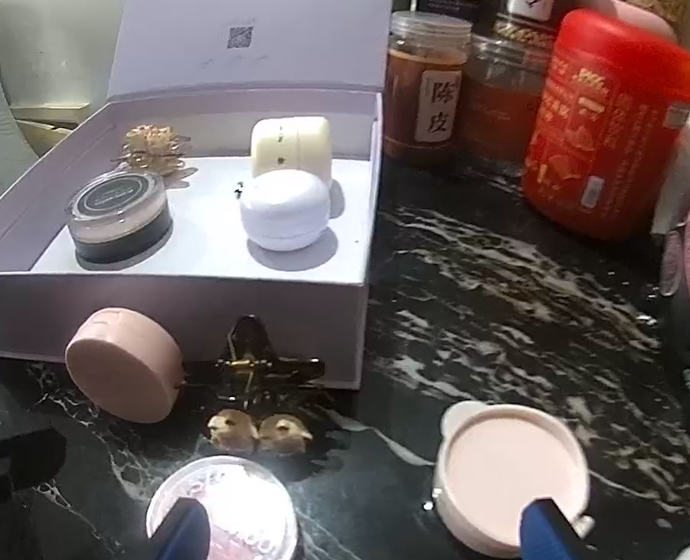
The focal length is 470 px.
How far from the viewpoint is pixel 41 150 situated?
90.5 centimetres

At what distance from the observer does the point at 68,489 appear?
15.7 centimetres

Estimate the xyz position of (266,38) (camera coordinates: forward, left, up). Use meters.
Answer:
(0.327, 0.060, 0.189)

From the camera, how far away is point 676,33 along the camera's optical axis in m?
0.282

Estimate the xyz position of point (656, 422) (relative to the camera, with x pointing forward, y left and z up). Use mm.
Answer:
(189, -155, -64)

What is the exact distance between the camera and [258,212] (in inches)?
9.70

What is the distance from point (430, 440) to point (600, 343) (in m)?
0.119

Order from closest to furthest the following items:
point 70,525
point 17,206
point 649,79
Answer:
1. point 70,525
2. point 649,79
3. point 17,206

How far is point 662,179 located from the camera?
0.268 meters

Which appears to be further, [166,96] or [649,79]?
[166,96]

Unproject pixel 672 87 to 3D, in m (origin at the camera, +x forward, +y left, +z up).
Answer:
(0.218, -0.191, 0.129)

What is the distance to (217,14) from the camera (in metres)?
0.327

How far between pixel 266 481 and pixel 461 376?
0.332 ft

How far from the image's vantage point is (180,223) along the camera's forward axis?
0.954ft

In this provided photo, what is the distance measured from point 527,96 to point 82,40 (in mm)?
810

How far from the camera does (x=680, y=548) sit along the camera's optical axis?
139 millimetres

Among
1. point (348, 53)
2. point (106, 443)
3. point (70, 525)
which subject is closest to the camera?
point (70, 525)

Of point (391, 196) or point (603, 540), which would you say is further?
point (391, 196)

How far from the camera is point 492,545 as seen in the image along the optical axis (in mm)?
132

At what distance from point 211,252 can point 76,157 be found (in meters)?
0.151

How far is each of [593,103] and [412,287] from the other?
0.537ft

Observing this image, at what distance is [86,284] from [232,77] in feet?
0.737

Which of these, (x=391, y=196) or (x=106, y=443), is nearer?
(x=106, y=443)
